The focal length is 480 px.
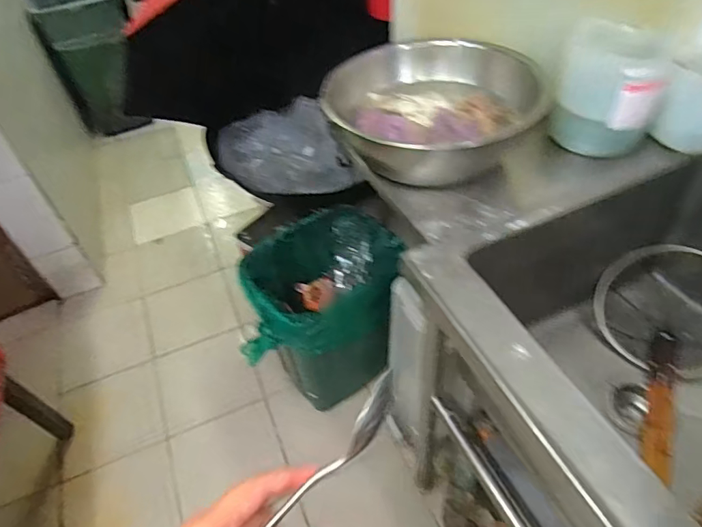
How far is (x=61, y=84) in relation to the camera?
2.233 meters

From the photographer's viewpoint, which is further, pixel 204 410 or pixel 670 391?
pixel 204 410

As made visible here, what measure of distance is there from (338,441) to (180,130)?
5.998 feet

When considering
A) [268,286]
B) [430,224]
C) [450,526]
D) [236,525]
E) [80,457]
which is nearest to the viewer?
[236,525]

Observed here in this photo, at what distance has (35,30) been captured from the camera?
2.062 meters

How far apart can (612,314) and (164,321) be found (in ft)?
4.754

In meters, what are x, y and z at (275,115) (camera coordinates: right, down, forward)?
(-0.223, -0.435, 1.417)

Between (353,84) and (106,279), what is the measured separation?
1.382 meters

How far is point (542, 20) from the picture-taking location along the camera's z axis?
0.820m

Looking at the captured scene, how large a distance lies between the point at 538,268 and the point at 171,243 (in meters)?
1.405

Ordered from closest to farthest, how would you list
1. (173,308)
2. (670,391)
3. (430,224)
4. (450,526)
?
(430,224), (670,391), (450,526), (173,308)

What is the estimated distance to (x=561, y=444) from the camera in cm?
49.9

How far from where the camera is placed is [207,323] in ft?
5.884

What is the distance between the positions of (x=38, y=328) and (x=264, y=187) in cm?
110.9

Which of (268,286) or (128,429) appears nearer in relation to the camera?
(268,286)

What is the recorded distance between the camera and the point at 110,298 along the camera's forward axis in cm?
169.8

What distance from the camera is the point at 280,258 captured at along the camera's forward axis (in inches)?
49.73

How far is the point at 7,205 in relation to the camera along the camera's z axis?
1432 millimetres

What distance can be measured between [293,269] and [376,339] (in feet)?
1.071

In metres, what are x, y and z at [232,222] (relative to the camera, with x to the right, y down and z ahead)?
(-0.549, -0.192, 2.235)

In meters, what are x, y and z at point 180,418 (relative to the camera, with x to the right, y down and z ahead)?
(-0.517, 0.471, 1.458)

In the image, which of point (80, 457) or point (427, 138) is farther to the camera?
point (80, 457)

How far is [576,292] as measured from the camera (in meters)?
0.995
